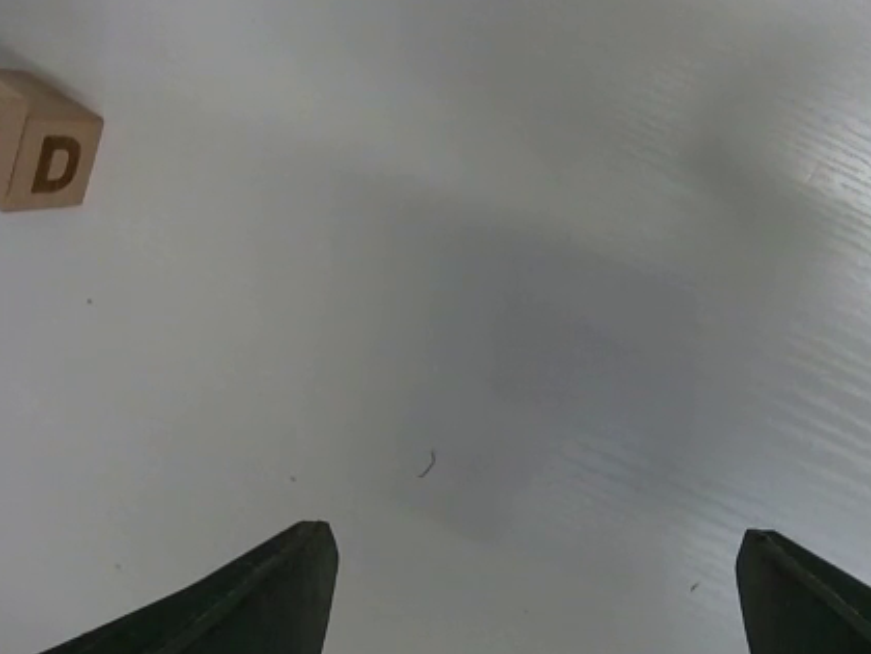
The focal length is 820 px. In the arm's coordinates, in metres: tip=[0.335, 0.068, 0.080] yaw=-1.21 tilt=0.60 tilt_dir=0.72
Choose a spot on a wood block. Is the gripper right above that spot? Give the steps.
Wood block: pixel (61, 138)
Spot straight below the gripper: (608, 411)
Offset right in the picture ≈ -0.160 m
Offset up in the picture ≈ 0.077 m
Picture right, in the arm's axes = (cos(yaw), sin(yaw)) = (cos(-1.21), sin(-1.21)) = (0.353, -0.936)
Picture up, in the arm's axes = (-sin(yaw), cos(yaw)) = (0.936, 0.353)
Move = offset right × picture right + offset up × picture up = -0.160 × (0.353, -0.936) + 0.077 × (0.936, 0.353) = (0.016, 0.177) m
Goal = tip + move = (0.335, 0.068) + (0.016, 0.177) = (0.351, 0.245) m
Distance to move = √(0.016² + 0.177²) = 0.178 m
Lined up (within 0.02 m)? 0.178 ≥ 0.02, so no
